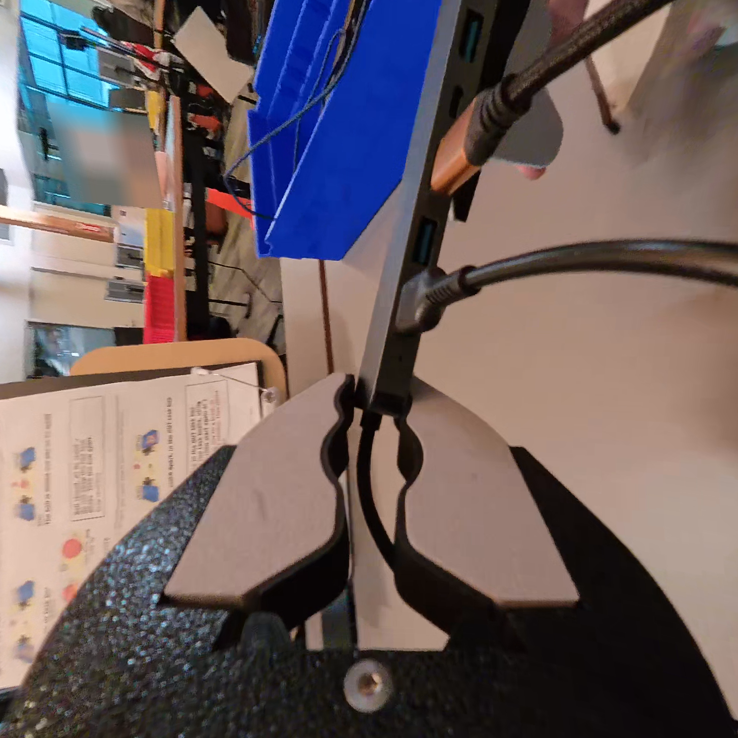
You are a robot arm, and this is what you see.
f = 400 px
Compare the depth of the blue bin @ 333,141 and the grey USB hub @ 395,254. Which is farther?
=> the blue bin
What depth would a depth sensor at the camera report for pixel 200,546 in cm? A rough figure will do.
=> 7 cm
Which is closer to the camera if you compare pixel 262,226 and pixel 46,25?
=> pixel 262,226
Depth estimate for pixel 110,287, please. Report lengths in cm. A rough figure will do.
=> 332 cm
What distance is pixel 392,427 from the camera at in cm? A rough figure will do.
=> 40 cm
